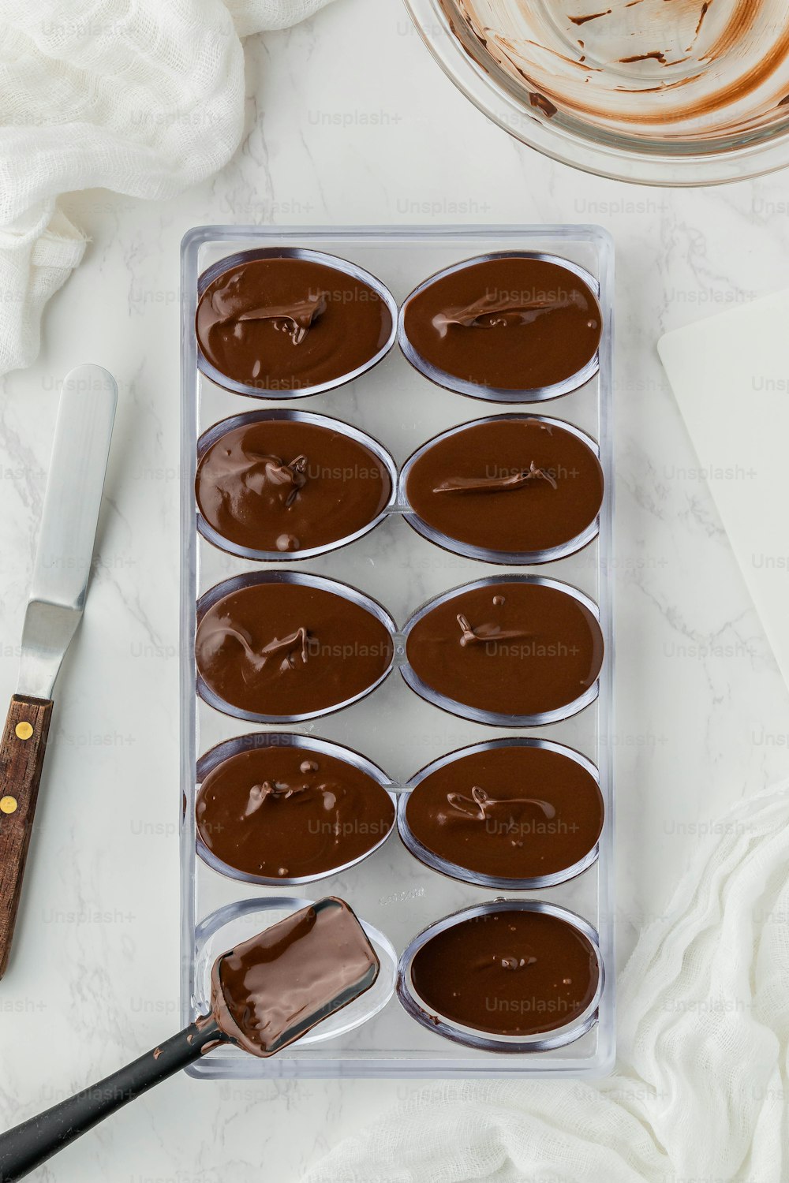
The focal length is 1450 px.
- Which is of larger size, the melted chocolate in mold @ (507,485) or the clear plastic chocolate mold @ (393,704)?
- The clear plastic chocolate mold
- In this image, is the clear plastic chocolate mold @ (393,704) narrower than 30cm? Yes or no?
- Yes
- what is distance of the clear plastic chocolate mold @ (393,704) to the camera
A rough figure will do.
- 47cm
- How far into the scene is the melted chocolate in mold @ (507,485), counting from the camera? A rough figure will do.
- 46cm
